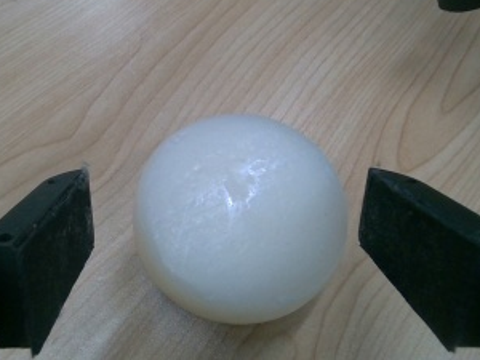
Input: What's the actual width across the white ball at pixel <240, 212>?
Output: Side to side, the width of the white ball at pixel <240, 212> is about 2.4 in.
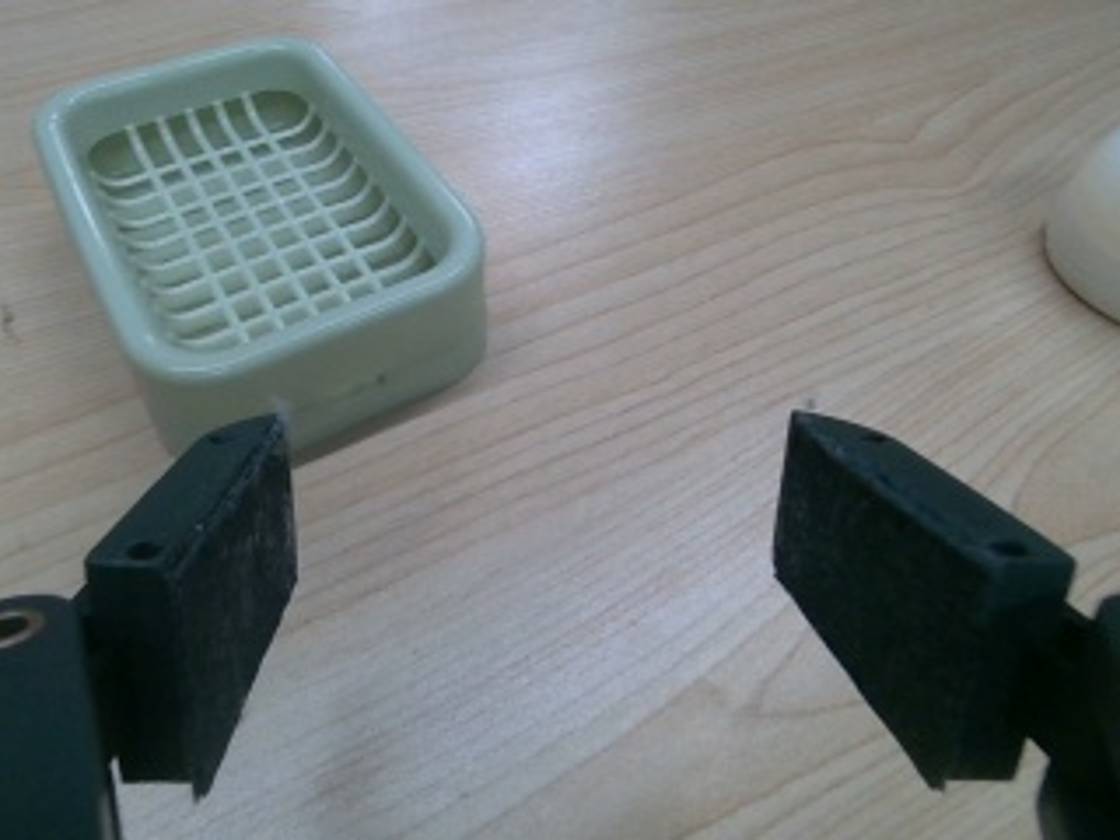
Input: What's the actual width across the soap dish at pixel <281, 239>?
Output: Side to side, the width of the soap dish at pixel <281, 239> is about 3.2 in.
